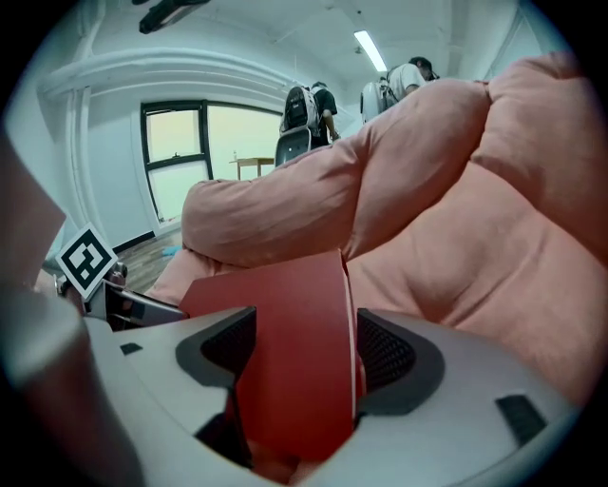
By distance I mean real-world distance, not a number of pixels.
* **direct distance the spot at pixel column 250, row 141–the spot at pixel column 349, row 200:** 2860 millimetres
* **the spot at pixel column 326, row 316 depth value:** 89 millimetres
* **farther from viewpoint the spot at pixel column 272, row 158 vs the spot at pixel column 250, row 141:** The spot at pixel column 250, row 141
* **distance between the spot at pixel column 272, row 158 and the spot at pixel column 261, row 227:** 1710 millimetres
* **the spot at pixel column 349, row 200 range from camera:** 202 millimetres
